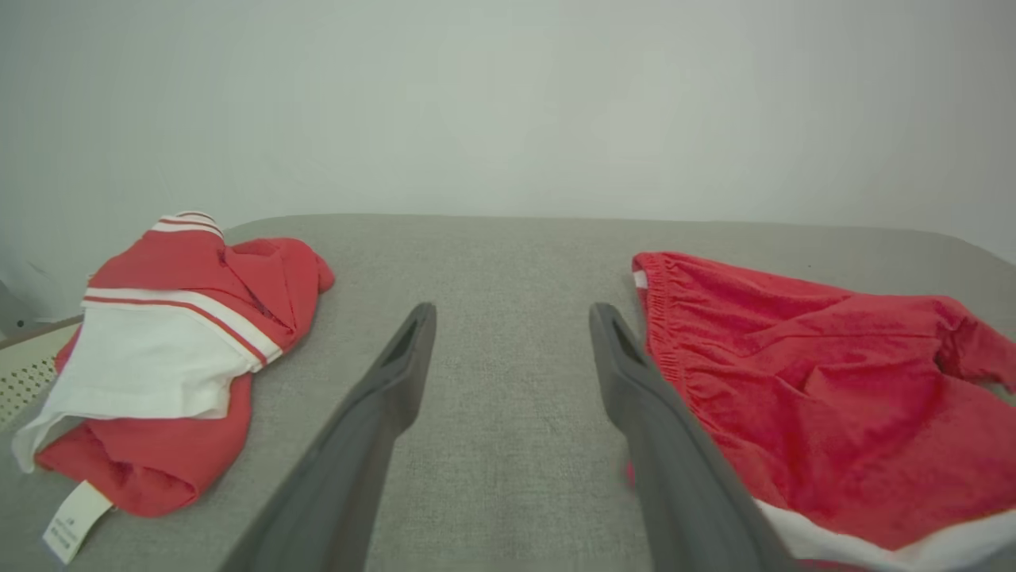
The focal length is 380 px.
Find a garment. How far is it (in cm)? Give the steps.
Pixel: (199, 304)
Edge pixels: (102, 492), (229, 246)
Size in the image = √((229 - 102)² + (492 - 246)²) = 277 px
True size ≈ 16.8 cm
Depth = focal length × true size / size in the image = 380 × 16.8 / 277 = 23.0 cm
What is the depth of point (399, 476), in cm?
20.0
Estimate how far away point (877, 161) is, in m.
0.586
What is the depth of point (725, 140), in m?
0.558
